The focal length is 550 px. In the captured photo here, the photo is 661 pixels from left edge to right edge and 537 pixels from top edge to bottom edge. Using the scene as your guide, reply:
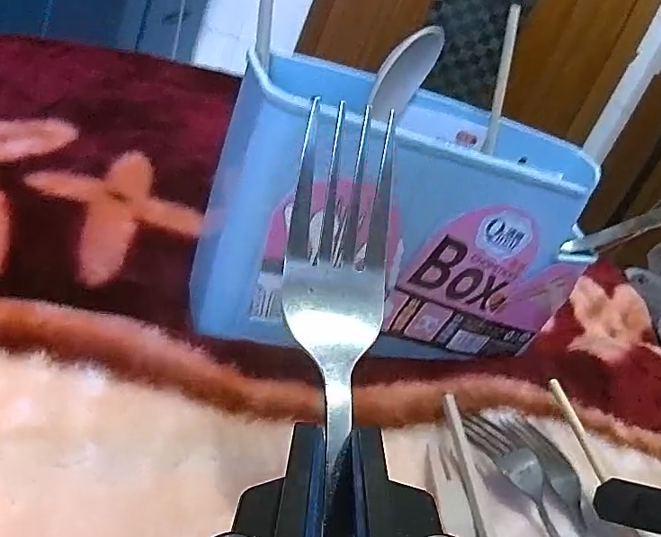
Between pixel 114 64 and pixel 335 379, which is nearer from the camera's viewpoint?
pixel 335 379

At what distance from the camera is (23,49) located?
375 millimetres

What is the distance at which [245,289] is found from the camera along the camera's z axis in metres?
0.217

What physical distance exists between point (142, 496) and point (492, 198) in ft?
0.541

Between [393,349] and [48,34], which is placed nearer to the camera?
[393,349]

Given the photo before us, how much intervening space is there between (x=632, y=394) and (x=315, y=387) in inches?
8.22

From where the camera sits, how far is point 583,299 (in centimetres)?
38.2

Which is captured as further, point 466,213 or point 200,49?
point 200,49

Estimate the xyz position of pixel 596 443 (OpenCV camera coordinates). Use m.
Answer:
(0.137, 0.089, 0.253)

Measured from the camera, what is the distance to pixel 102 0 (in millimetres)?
919

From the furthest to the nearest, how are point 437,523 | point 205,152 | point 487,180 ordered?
1. point 205,152
2. point 487,180
3. point 437,523

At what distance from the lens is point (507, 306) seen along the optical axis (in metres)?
0.259

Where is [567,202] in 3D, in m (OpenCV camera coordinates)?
(0.101, -0.029, 0.223)

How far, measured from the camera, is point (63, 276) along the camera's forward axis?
8.50 inches

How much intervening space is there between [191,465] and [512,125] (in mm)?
218

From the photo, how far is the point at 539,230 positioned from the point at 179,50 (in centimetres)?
142.9

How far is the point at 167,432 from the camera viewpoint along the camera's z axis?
6.95 inches

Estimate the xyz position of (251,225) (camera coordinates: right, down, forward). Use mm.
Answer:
(-29, -16, 201)

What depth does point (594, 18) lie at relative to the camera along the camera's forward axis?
126.6 centimetres

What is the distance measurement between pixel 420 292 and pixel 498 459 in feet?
0.252

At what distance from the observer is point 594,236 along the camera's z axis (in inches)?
10.56

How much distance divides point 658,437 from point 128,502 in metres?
0.286

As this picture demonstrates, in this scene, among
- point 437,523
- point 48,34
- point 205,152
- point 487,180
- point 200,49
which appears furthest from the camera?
point 200,49
